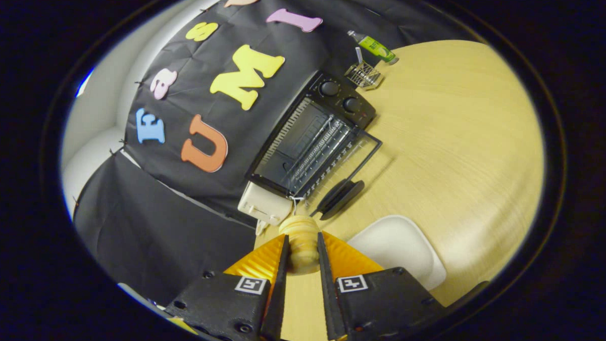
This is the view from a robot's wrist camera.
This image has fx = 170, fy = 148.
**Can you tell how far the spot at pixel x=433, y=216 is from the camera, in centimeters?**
14.7 centimeters

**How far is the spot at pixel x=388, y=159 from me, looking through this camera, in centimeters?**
28.1 centimeters

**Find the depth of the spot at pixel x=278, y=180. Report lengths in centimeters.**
43.2 centimeters

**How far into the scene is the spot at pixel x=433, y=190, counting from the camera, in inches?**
6.6 inches

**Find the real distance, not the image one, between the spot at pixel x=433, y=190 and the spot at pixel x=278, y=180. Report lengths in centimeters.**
35.5 centimeters

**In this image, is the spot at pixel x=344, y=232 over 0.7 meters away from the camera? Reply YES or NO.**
NO

